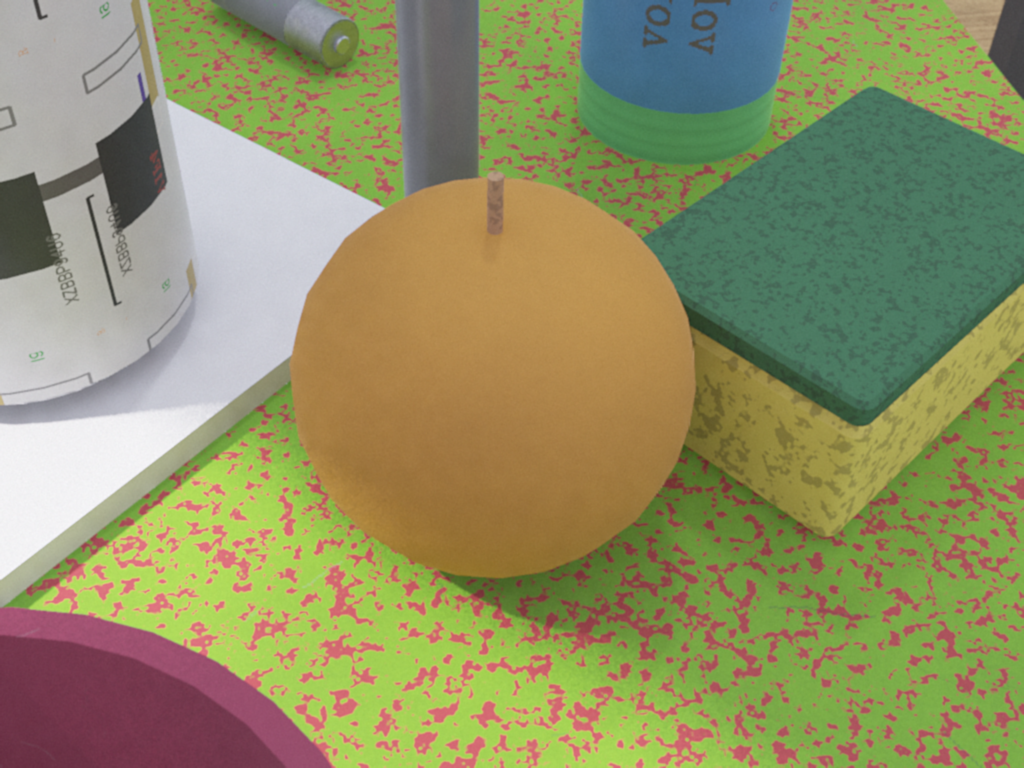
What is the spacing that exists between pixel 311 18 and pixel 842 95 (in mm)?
144

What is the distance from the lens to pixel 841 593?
9.09 inches

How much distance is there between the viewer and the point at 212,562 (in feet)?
0.765

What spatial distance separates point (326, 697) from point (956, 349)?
0.418ft

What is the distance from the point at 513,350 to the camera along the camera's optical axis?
19.0cm

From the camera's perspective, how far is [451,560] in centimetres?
20.7

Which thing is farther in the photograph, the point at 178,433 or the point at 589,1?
the point at 589,1

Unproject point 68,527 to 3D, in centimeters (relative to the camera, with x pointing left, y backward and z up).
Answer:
(7.9, -23.0, -2.6)

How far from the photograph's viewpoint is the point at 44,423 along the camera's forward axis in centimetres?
24.8

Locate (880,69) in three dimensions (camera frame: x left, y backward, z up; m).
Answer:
(-0.102, -0.357, 0.087)

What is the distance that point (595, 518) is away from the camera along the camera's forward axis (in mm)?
203

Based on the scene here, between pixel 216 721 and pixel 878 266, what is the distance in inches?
6.52

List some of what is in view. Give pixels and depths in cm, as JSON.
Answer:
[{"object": "sponge", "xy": [848, 300], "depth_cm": 23.2}]

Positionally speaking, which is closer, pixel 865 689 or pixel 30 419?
pixel 865 689

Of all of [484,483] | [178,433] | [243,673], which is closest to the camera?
[484,483]

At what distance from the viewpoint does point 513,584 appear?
0.231 meters

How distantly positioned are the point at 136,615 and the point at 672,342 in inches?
4.10

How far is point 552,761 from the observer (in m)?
0.207
